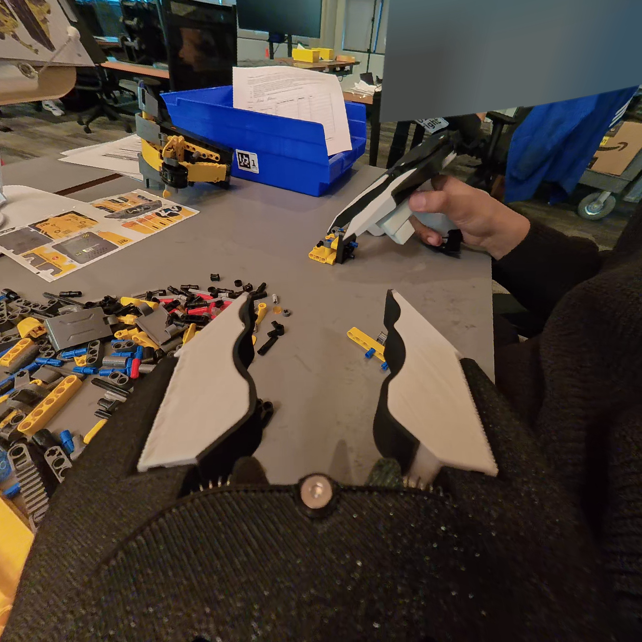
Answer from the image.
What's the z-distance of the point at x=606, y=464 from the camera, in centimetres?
14.8 centimetres
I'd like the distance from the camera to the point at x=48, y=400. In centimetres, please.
17.4 centimetres
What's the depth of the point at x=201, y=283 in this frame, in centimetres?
27.8 centimetres
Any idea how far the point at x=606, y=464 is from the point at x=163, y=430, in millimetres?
219 millimetres
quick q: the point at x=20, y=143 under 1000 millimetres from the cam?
No
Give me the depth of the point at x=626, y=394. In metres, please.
0.161 metres
